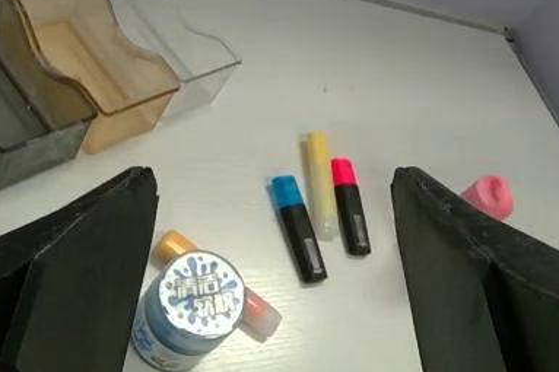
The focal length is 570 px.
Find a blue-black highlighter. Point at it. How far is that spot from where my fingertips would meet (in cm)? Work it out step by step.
Where the fingertips would meet: pixel (271, 177), depth ~ 14.9 cm
Blue-black highlighter: pixel (295, 219), depth ~ 53.3 cm
Forward = object depth - fingertip depth = 53.3 - 14.9 = 38.4 cm
Right of the fingertips ~ 0.7 cm
Down from the fingertips ~ 8.1 cm
Straight-line distance = sqrt(forward**2 + right**2 + down**2) = sqrt(38.4**2 + 0.7**2 + 8.1**2) = 39.3 cm
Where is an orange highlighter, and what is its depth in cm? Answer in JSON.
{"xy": [259, 317], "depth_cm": 46.2}
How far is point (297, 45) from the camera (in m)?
0.721
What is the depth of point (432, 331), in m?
0.109
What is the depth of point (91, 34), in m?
0.541
